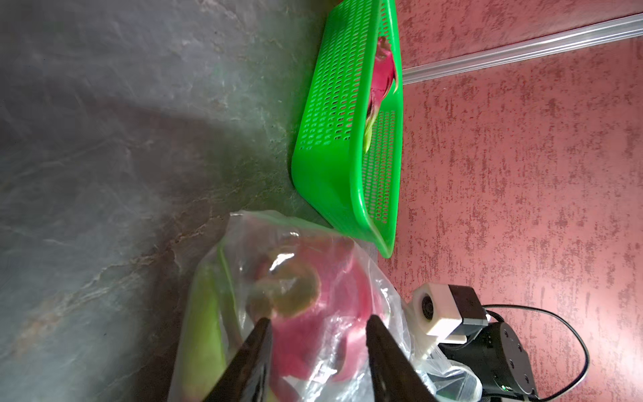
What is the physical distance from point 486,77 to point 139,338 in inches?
34.05

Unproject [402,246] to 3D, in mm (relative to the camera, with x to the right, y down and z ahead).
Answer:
(282, 148, 771)

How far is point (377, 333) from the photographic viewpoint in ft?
0.269

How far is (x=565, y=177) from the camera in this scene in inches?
22.93

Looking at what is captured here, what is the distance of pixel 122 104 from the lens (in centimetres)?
12.3

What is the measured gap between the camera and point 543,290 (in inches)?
24.35

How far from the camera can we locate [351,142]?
0.199 m

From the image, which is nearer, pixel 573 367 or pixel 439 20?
pixel 439 20

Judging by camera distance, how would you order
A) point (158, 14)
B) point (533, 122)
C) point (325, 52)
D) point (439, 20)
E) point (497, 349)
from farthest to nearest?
point (533, 122)
point (439, 20)
point (325, 52)
point (497, 349)
point (158, 14)

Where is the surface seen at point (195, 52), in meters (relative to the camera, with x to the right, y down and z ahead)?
(-0.089, -0.099, 0.162)

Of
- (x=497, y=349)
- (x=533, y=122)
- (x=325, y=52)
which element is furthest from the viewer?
(x=533, y=122)

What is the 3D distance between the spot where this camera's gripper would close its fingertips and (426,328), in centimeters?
14.3

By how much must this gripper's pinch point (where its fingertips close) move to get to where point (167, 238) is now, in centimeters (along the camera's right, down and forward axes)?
(-9.8, -2.7, 5.0)

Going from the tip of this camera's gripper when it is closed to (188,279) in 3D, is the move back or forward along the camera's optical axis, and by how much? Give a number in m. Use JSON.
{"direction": "forward", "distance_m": 0.063}

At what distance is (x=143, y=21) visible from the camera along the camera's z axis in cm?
13.2

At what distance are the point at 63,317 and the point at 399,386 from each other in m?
0.146

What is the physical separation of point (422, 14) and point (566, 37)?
0.401 metres

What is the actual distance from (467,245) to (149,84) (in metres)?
0.804

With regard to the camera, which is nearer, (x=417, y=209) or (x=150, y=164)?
(x=150, y=164)

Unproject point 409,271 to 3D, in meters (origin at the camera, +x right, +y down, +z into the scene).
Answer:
(0.305, 0.228, 0.766)

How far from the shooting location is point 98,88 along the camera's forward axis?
11.4 centimetres

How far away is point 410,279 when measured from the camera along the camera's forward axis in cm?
76.6

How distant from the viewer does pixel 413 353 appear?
0.217 meters

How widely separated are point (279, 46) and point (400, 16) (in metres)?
0.343

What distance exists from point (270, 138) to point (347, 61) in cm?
12.7

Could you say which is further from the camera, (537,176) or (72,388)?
(537,176)

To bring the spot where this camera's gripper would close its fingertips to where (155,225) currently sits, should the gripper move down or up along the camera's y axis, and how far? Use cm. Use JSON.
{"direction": "up", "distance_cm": 3.5}
